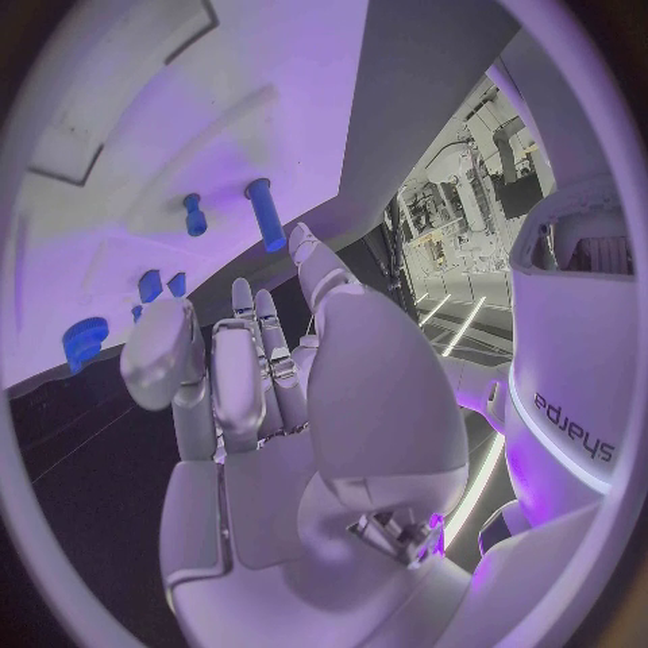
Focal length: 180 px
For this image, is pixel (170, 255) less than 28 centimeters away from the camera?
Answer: yes
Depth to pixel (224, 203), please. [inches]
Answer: 4.7 inches
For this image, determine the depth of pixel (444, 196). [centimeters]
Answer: 232.1 centimeters
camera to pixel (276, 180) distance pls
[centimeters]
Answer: 13.2 centimeters
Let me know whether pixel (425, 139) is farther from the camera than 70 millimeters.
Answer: yes
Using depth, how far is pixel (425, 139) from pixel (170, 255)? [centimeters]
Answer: 30.5 centimeters
